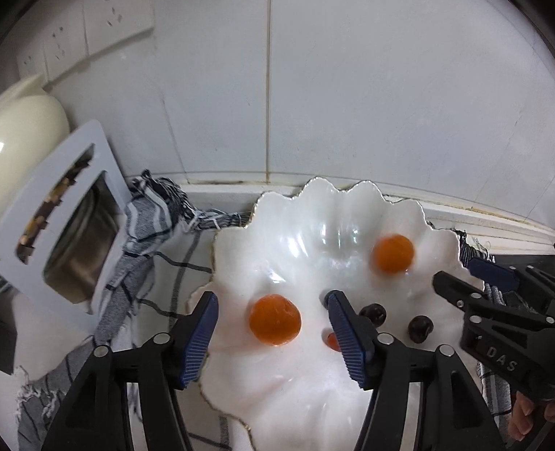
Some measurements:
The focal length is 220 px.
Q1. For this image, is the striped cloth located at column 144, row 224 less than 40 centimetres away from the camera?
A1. Yes

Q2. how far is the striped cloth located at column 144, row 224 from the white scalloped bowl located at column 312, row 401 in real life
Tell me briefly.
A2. roughly 25.1 centimetres

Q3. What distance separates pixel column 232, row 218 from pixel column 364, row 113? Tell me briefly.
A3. Best guess: 18.8 centimetres.

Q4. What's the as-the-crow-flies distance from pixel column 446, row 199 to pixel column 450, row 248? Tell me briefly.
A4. Estimated: 11.2 centimetres.

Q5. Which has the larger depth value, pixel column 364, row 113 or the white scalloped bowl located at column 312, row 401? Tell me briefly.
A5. Probably pixel column 364, row 113.

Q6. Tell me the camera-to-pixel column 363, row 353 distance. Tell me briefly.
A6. About 6.6 centimetres from the camera.

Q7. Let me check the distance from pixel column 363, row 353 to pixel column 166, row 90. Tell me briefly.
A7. Estimated: 25.7 centimetres.

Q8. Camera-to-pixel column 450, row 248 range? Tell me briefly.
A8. That's 19.8 centimetres.

